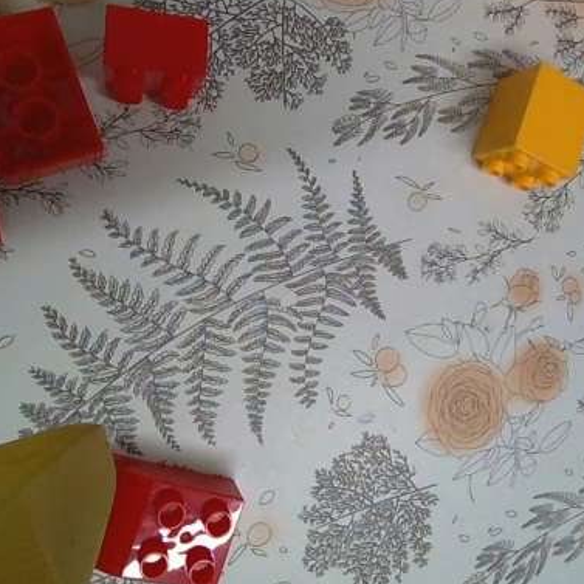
- In image space from the wrist cam, does the gripper go up or down toward the red lego at column 16, row 67?
- To point straight at the red lego at column 16, row 67, the robot's hand shifts in its camera picture up.
- Does reaching the red lego at column 16, row 67 mean moving the hand left or right?
- Measured against the claw, the red lego at column 16, row 67 lies left.
